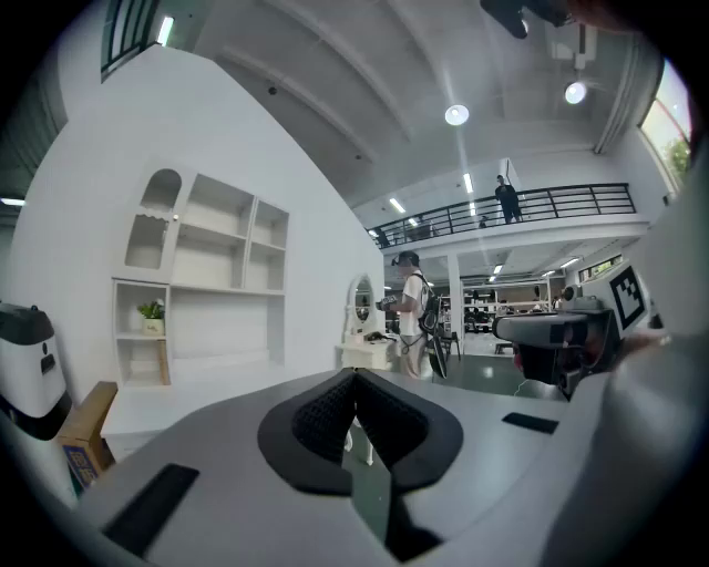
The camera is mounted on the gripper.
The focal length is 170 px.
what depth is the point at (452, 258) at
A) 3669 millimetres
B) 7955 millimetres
A)
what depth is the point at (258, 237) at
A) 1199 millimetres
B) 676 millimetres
A)
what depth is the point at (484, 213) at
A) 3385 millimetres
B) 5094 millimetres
A)
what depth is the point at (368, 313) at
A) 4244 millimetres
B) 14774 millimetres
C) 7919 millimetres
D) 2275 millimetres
D)
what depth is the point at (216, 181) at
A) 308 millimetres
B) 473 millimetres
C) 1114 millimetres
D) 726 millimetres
D)
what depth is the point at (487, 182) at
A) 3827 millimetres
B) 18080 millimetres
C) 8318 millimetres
A)
